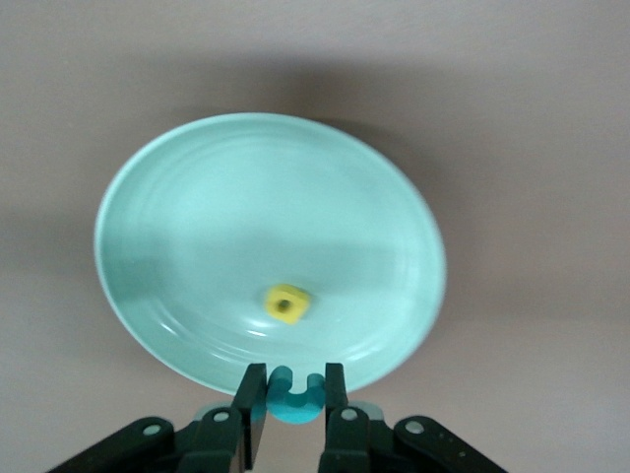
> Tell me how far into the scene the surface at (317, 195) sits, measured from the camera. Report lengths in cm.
21.4
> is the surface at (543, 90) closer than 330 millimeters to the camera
Yep
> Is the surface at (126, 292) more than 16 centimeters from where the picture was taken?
Yep
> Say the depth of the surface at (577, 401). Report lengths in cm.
29.9
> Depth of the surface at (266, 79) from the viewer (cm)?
19.1
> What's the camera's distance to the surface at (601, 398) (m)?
0.296
